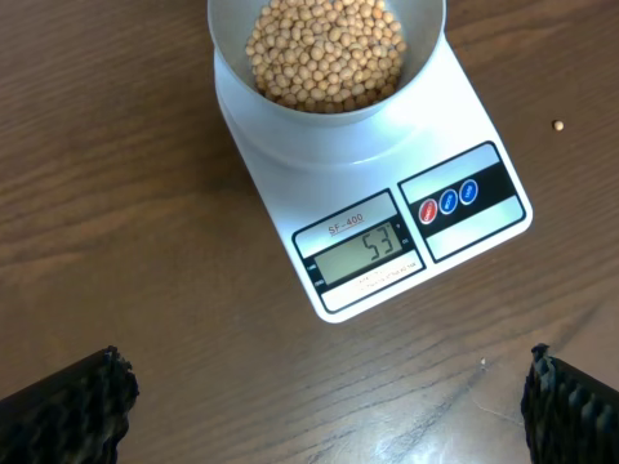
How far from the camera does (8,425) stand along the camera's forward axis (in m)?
0.065

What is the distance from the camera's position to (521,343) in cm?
26.2

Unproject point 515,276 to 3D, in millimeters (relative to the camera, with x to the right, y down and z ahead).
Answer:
(135, 29, 267)

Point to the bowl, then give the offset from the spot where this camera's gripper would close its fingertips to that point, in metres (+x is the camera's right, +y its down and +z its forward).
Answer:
[424,31], offset (0.058, -0.143, 0.129)

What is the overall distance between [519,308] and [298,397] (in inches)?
6.04

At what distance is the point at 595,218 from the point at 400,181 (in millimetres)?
138

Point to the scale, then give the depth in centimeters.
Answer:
[290, 193], 25.8 centimeters

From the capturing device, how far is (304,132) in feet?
0.771

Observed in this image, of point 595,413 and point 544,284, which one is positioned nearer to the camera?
point 595,413

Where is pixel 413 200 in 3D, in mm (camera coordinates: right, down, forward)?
(65, -20, 258)

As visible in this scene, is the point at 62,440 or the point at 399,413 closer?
the point at 62,440

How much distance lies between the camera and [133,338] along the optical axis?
0.275 metres

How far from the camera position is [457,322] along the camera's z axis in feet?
0.872

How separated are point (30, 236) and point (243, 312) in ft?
0.498

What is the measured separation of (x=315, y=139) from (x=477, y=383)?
0.599 feet

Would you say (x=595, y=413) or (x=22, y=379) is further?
(x=22, y=379)

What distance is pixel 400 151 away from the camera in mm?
259

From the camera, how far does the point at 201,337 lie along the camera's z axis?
27.3cm

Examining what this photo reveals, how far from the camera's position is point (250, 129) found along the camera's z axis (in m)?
0.246
